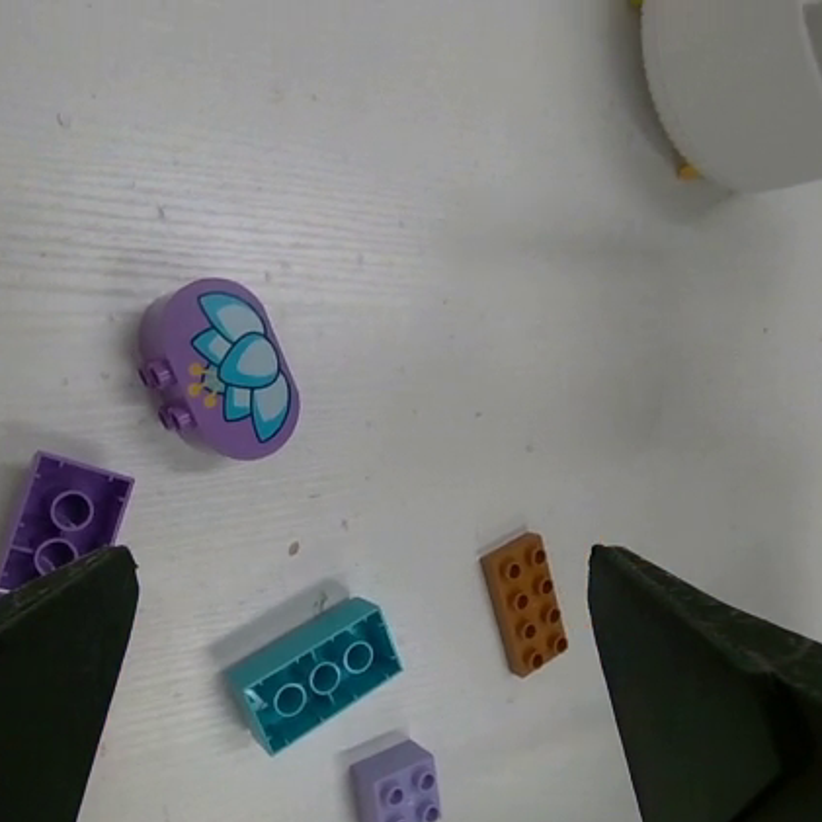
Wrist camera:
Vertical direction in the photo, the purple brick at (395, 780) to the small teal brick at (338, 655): up.
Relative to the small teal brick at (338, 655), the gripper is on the right.
